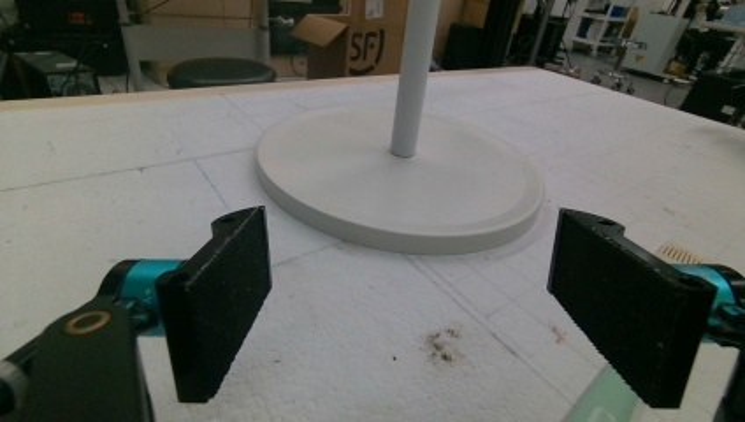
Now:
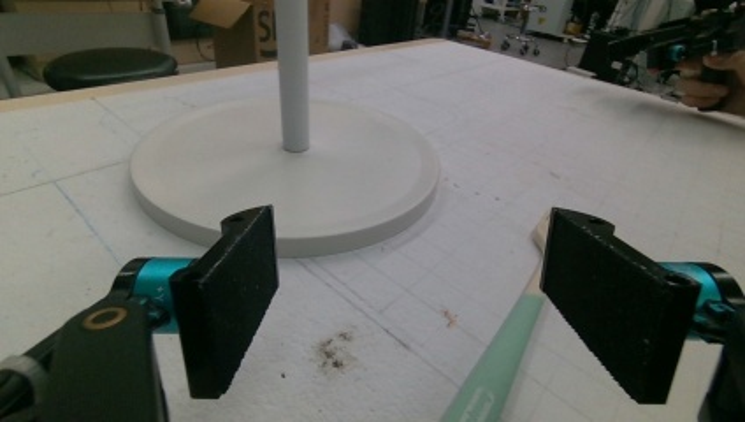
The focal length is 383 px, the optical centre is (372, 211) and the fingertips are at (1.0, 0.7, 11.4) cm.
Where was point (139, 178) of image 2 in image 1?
[265, 164]
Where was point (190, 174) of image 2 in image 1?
[307, 166]
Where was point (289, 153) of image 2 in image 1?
[395, 158]
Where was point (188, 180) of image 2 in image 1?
[306, 170]
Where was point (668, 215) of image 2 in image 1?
out of view
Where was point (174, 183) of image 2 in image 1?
[294, 172]
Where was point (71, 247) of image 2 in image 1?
[208, 215]
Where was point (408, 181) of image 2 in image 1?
[512, 197]
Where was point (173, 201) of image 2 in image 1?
[293, 187]
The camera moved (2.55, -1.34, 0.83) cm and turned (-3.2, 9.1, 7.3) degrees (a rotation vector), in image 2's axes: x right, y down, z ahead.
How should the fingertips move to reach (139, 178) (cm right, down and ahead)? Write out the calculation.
Match in image 1: (265, 164)
Lens distortion: small
Corrected for the turn = (265, 164) rotated by (3.2, -9.1, -7.3) degrees = (188, 158)
Shift in x = 188 - 139 = 49 px
Pixels from centre = 188 - 372 = -184 px
Depth = (focal length × move right - pixels from centre × move ahead) / shift = (383 × 2.55 - (-184) × 0.83) / 49 = (976.65 - (-152.72)) / 49 = 1129.37 / 49 = 23.0 cm
Right of the camera = (x - centre x) × depth / focal length = (139 - 372) × 23.0 / 383 = -14.0 cm
Down from the camera = (y - centre y) × depth / focal length = (178 - 211) × 23.0 / 383 = -2.0 cm
From the fingertips = (right, down, depth) - fingertips = (-14.0, -2.0, 23.0) - (1.0, 0.7, 11.4) = (-15.0, -2.7, 11.6) cm
Between the fingers? no
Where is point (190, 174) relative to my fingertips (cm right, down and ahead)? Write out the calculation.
Match in image 1: (307, 166)
Lens distortion: small
Corrected for the turn = (307, 166) rotated by (3.2, -9.1, -7.3) degrees = (235, 155)
Shift in x = 235 - 190 = 45 px
Pixels from centre = 235 - 372 = -137 px
Depth = (focal length × move right - pixels from centre × move ahead) / shift = (383 × 2.55 - (-137) × 0.83) / 45 = (976.65 - (-113.71)) / 45 = 1090.36 / 45 = 24.2 cm
Right of the camera = (x - centre x) × depth / focal length = (190 - 372) × 24.2 / 383 = -11.5 cm
Down from the camera = (y - centre y) × depth / focal length = (174 - 211) × 24.2 / 383 = -2.3 cm
From the fingertips = (right, down, depth) - fingertips = (-11.5, -2.3, 24.2) - (1.0, 0.7, 11.4) = (-12.5, -3.0, 12.8) cm
Between the fingers? no
